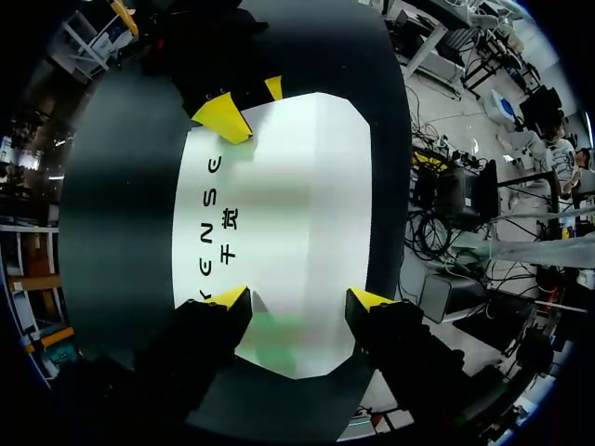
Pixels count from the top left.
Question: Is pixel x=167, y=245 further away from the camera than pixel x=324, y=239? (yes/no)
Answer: yes

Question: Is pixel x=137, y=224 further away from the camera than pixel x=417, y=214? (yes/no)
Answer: no

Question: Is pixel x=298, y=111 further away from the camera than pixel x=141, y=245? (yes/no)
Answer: no

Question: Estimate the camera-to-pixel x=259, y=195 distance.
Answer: 11.8cm

